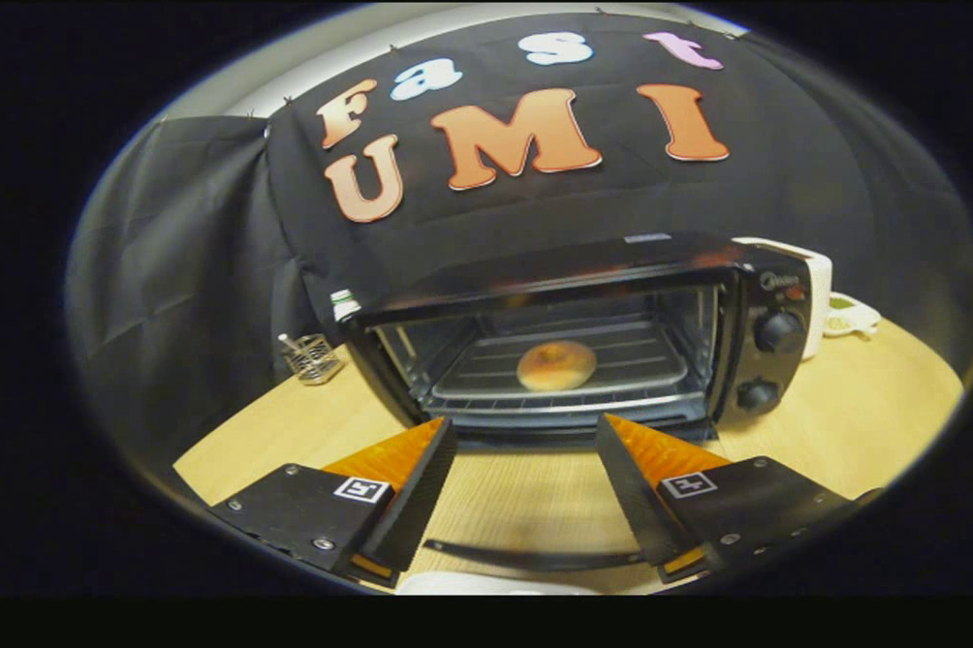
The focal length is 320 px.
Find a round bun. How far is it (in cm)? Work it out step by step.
Location: (557, 363)
Opposite edges: (518, 366), (595, 366)
Span in the image = 595 - 518 = 77 px
Real span ≈ 6.8 cm
Distance = focal length * real span / span in the image = 320 * 6.8 / 77 = 28.3 cm
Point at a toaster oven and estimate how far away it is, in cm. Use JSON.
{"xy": [445, 334], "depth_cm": 34.3}
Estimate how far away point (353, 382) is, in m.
0.527
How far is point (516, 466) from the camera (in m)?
0.261
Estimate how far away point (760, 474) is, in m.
0.066
